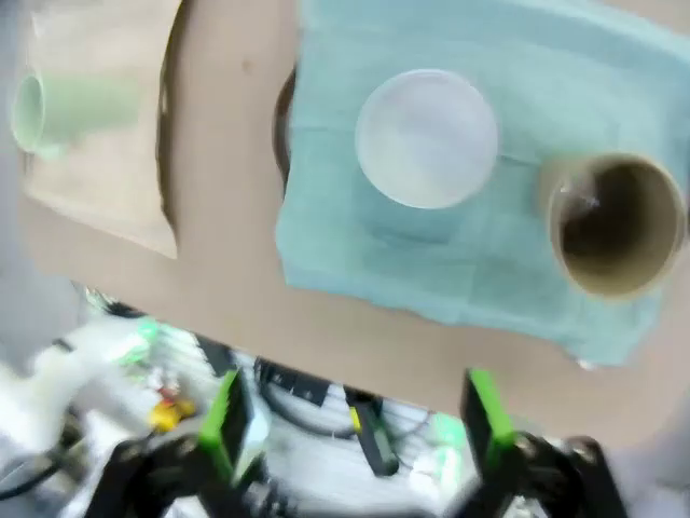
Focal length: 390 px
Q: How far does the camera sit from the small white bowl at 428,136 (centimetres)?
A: 32.1 centimetres.
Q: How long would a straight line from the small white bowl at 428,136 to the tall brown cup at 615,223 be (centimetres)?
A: 17.4 centimetres.
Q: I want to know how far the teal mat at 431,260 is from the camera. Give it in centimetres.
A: 37.5 centimetres.
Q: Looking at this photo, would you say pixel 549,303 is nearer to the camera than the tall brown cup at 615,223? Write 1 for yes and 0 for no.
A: 0
